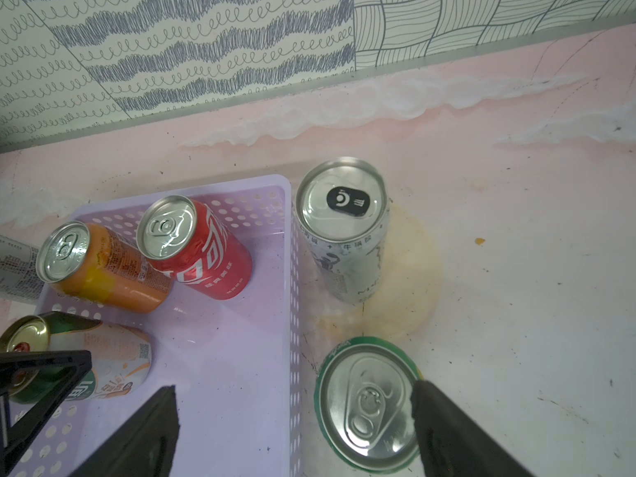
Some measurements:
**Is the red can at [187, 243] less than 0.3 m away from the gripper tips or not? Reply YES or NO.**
YES

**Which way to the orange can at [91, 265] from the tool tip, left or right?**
Left, that's it.

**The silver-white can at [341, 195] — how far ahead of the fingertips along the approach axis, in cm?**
Something like 9.5 cm.

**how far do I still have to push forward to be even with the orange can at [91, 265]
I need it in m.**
The orange can at [91, 265]: 0.140 m.

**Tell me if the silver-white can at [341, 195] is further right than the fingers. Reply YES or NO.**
YES

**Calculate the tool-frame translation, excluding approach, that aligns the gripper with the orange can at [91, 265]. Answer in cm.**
It's 17.5 cm to the left and 3.7 cm down.

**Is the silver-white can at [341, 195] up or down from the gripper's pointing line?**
The gripper should go up.

